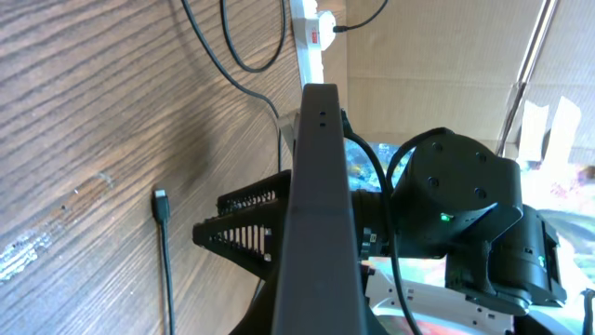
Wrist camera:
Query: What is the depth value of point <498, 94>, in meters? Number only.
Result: 0.758
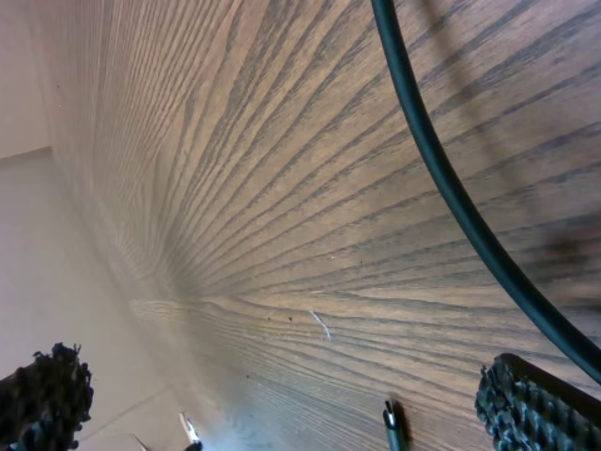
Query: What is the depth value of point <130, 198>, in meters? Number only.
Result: 0.438
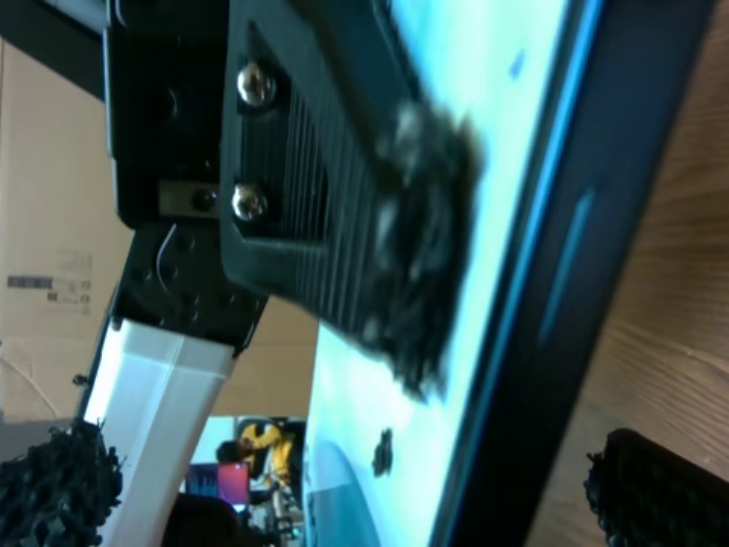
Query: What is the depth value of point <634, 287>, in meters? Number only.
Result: 0.365
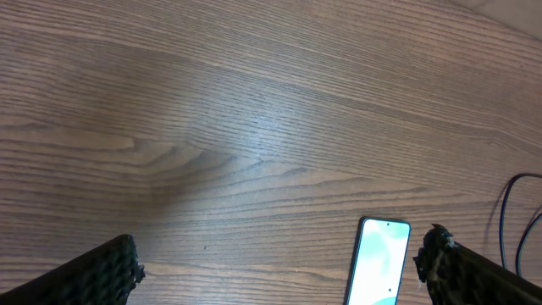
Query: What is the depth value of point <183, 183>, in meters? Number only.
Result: 0.284
